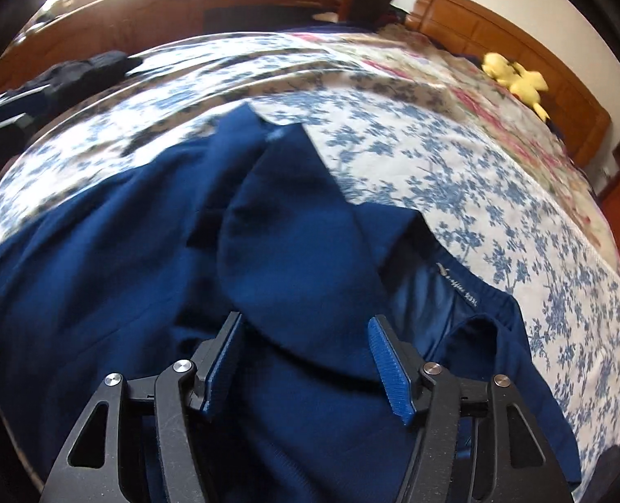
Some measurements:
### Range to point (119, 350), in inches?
About 3 inches

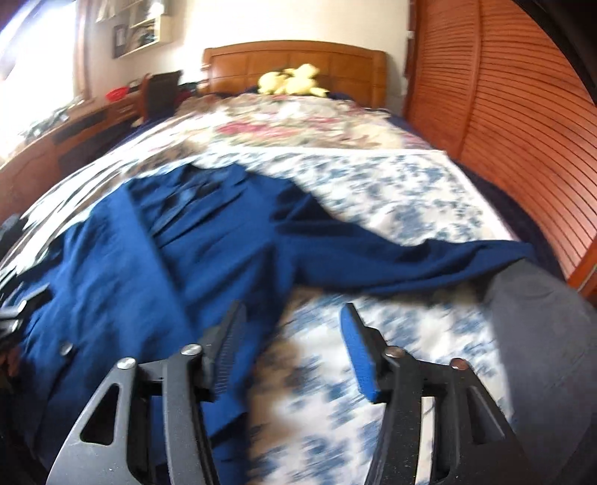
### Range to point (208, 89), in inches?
About 57 inches

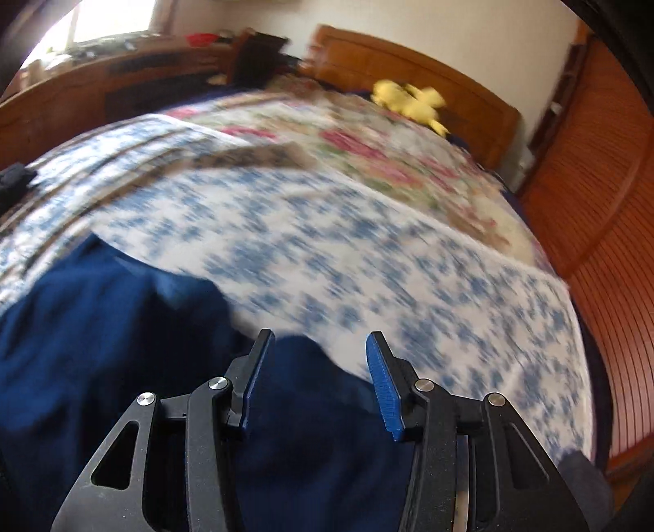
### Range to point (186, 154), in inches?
About 16 inches

